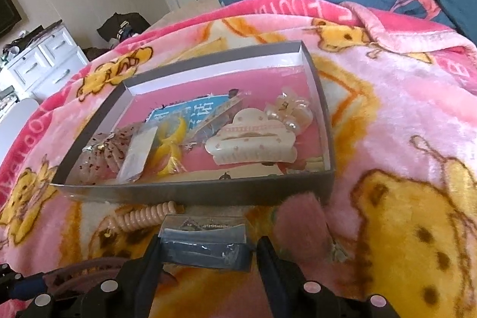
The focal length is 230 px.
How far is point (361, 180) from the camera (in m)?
0.158
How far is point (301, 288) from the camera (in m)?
0.074
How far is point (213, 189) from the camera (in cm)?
16.8
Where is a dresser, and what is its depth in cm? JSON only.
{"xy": [41, 59], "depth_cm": 100.1}
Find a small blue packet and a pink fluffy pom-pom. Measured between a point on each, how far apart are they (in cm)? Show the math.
Small blue packet: pixel (205, 242), depth ≈ 10.2 cm
Pink fluffy pom-pom: pixel (302, 228), depth ≈ 13.2 cm
Offset in the image plane ≈ 5.7 cm
Depth offset = 13.2 - 10.2 = 3.0 cm
Distance = sqrt(offset in the image plane^2 + depth offset^2) = sqrt(5.7^2 + 3.0^2) = 6.4 cm
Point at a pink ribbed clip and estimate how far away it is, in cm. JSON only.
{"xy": [144, 217], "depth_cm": 19.6}
